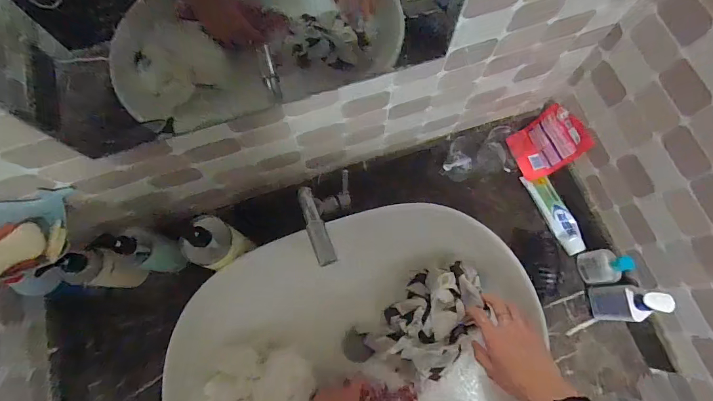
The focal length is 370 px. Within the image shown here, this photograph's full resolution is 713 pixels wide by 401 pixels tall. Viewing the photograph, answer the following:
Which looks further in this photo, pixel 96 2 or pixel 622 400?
pixel 622 400

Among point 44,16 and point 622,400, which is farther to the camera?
point 622,400

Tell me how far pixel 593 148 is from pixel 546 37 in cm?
26.5

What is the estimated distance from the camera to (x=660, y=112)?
535 mm

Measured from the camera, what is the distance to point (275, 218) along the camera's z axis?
0.69 m

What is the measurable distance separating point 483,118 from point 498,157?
90 millimetres

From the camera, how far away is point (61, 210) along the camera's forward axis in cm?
49.8

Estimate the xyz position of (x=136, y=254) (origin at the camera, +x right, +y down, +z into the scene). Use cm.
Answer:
(-36.5, 8.9, 62.6)

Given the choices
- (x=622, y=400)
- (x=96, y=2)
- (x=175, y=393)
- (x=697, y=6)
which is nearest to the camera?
(x=697, y=6)

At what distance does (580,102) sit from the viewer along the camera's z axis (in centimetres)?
67.1

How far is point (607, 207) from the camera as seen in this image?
69.6 centimetres

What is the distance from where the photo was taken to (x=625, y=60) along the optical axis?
0.56m

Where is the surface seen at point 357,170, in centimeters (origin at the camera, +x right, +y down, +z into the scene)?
(0.2, -6.2, 75.3)

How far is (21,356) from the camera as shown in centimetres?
59.0

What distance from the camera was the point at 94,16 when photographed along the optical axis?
0.68 meters

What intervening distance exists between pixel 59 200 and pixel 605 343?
3.064 ft

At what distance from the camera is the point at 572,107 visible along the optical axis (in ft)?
2.27

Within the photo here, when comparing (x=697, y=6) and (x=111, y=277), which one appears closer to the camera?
(x=697, y=6)

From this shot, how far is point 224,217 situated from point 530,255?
598mm

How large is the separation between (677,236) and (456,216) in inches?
13.08

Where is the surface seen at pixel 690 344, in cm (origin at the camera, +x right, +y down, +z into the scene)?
(54.4, 23.4, 60.9)

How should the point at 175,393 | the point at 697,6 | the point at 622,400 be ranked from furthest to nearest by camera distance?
the point at 622,400 → the point at 175,393 → the point at 697,6

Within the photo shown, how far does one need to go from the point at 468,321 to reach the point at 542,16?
1.528 feet
